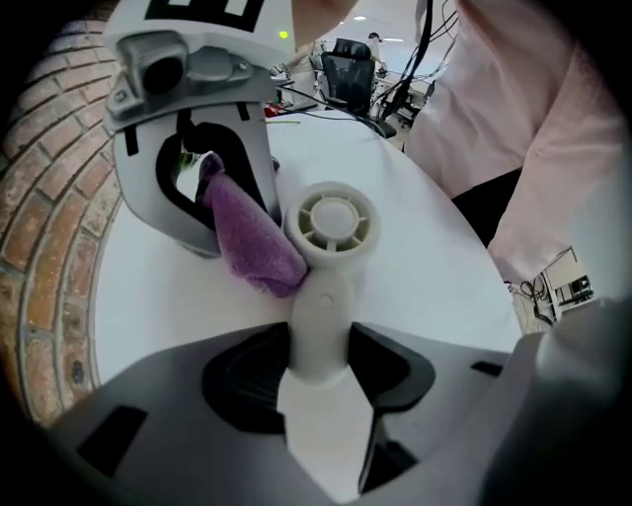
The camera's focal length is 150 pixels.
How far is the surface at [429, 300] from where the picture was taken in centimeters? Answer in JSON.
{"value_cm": 11.4}

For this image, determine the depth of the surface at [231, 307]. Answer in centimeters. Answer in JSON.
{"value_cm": 11.1}

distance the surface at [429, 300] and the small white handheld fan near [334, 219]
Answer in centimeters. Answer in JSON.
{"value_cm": 11.5}

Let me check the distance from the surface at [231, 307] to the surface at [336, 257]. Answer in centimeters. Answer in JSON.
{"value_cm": 9.8}

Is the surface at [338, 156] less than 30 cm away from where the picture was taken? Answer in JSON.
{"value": true}

